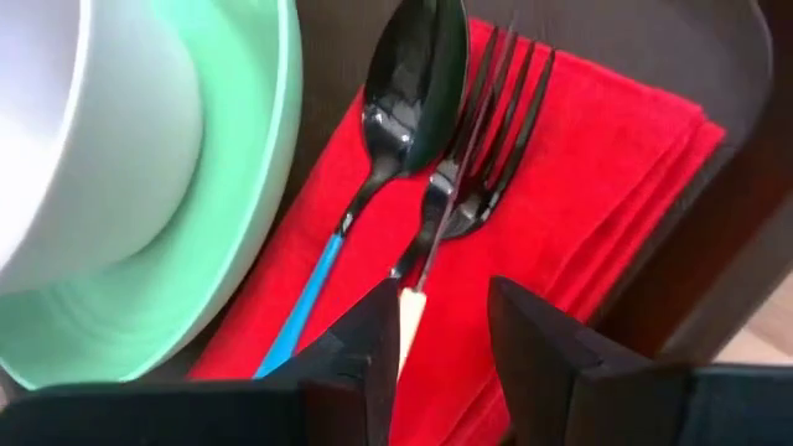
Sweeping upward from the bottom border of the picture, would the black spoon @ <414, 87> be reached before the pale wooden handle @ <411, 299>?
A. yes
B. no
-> B.
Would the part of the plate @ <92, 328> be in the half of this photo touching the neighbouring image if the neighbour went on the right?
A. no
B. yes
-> A.
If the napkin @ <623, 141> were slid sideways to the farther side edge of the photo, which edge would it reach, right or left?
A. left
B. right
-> A.
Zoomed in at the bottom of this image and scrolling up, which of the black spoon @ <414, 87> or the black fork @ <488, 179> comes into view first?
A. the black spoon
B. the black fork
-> B.
